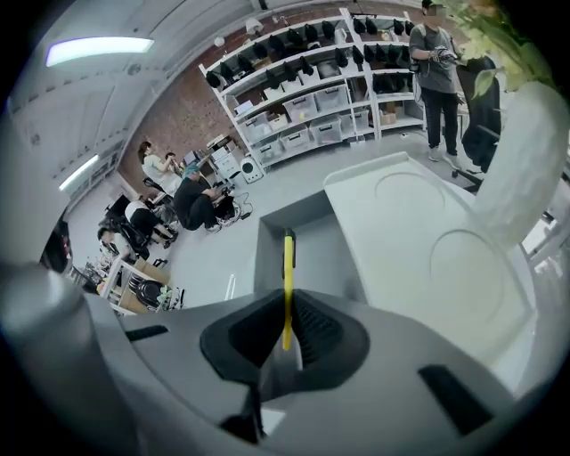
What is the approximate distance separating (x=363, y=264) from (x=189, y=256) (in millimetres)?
2120

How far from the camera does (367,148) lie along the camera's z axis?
1.60 m

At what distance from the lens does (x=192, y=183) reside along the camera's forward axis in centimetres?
141.6

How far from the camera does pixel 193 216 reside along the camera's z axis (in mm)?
1451

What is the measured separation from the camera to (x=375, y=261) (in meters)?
0.09

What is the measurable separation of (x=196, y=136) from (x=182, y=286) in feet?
9.23

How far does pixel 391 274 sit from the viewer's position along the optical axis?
8.2cm

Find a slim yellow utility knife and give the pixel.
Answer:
[287,268]

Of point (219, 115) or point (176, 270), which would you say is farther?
point (219, 115)

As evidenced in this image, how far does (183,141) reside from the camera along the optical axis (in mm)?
2198

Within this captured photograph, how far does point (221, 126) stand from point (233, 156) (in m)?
0.79

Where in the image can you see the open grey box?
[312, 245]

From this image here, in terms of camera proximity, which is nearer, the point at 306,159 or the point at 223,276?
the point at 223,276

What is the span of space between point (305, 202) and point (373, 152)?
6.299 ft

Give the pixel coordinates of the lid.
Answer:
(288, 305)

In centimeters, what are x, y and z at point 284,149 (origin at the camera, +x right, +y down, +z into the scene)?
(-7.1, -114.2, 190.7)

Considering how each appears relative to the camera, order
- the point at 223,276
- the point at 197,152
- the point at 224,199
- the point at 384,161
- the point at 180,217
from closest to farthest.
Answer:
1. the point at 384,161
2. the point at 223,276
3. the point at 180,217
4. the point at 224,199
5. the point at 197,152

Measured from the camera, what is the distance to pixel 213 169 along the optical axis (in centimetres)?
262.7

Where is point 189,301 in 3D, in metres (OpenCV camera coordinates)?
(-1.028, 0.809, 1.068)

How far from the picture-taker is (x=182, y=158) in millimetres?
2461
